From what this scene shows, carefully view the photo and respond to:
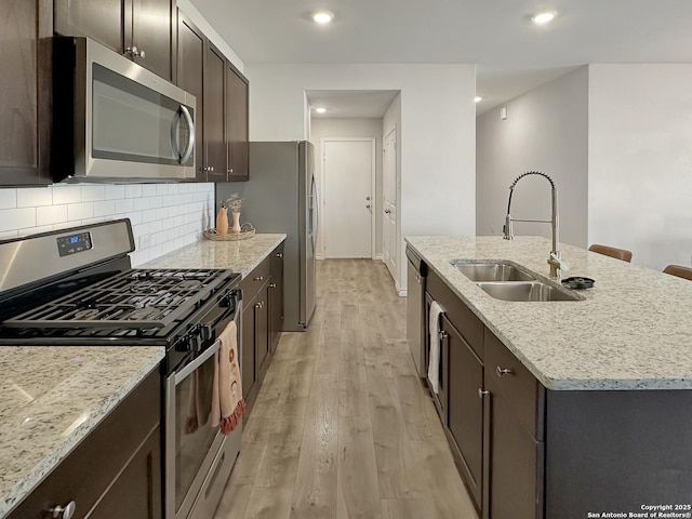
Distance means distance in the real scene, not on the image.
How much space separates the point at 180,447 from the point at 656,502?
1.22m

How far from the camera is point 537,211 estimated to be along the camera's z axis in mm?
7293

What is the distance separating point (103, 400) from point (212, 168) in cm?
247

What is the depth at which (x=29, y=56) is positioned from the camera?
136 centimetres

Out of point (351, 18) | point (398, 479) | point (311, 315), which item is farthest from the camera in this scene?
point (311, 315)

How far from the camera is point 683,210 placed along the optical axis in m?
6.04

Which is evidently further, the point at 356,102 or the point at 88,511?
the point at 356,102

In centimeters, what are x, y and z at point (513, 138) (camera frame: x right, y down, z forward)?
(245, -177, 826)

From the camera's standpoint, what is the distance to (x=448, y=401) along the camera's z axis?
2486 millimetres

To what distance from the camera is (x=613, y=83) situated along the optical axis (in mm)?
5871

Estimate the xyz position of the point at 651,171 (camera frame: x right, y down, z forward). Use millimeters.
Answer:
(3260, -941, 6004)

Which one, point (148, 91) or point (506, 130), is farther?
point (506, 130)

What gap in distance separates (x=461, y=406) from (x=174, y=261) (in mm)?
1706

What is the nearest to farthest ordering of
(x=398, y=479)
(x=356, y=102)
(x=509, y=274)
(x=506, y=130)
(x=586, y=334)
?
(x=586, y=334) < (x=398, y=479) < (x=509, y=274) < (x=356, y=102) < (x=506, y=130)

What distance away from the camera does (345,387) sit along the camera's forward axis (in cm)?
351

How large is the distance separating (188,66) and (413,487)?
2261 mm

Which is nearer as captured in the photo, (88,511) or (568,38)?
(88,511)

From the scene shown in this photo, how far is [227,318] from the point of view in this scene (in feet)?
7.11

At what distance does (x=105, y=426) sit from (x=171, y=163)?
1.35 metres

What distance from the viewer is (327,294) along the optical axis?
21.3ft

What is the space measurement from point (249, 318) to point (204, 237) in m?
1.41

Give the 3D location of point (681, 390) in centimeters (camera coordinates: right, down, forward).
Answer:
(74, 29, 124)

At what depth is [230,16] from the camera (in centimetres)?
435
